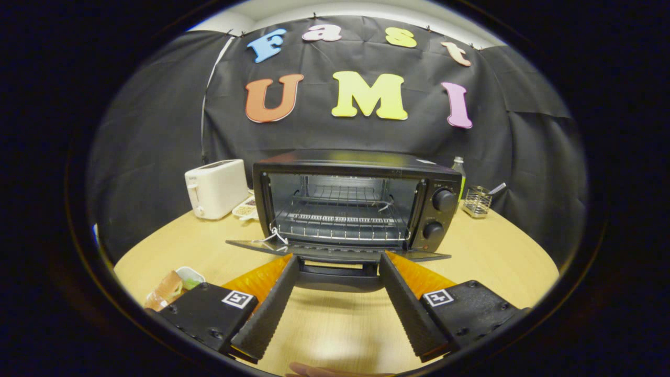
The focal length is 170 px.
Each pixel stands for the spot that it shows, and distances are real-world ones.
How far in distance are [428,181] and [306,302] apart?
0.270 meters

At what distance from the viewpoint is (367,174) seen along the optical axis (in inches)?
8.53

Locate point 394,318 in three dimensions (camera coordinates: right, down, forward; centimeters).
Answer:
(7.3, 18.9, 16.2)

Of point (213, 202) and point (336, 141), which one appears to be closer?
point (213, 202)

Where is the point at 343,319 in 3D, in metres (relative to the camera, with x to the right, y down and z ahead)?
(0.004, 0.188, 0.170)

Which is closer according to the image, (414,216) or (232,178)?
(414,216)

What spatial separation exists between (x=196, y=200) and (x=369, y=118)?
74.5 cm

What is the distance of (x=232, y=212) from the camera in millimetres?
466

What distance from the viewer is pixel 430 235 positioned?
24.9 centimetres

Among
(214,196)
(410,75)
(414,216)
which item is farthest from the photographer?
(410,75)

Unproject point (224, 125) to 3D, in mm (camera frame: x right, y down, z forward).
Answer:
(-600, -418, 670)

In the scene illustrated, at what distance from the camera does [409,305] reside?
0.070 meters

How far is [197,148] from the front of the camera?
0.665 m

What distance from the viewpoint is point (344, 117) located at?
68.2 cm

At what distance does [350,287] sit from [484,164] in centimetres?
99.8

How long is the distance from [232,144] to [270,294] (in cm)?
87.5

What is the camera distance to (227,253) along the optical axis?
289 millimetres

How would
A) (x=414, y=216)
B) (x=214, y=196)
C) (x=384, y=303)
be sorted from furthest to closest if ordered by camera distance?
(x=214, y=196) > (x=414, y=216) > (x=384, y=303)

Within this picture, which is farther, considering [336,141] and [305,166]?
[336,141]

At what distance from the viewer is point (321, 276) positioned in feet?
0.453

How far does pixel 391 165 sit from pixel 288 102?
0.704 meters

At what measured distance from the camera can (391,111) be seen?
2.176ft
